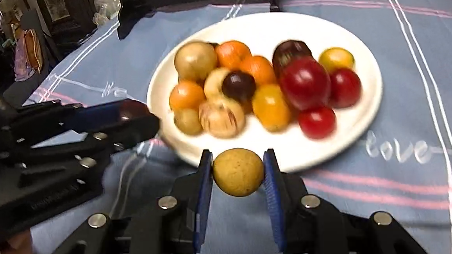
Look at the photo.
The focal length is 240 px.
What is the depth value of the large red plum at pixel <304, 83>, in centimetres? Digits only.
18.1
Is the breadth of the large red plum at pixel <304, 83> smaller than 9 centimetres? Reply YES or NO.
YES.
